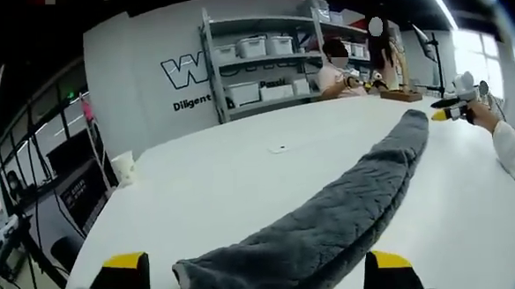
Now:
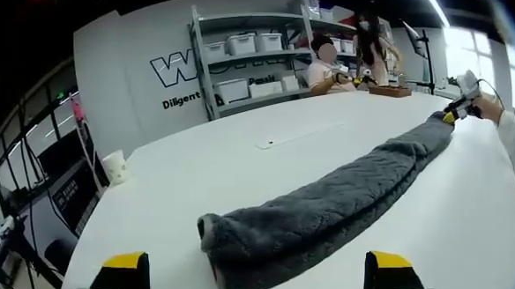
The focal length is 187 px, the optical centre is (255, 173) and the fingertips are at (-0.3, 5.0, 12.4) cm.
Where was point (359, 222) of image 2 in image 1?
[360, 250]
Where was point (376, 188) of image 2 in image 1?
[375, 207]
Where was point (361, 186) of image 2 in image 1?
[358, 206]
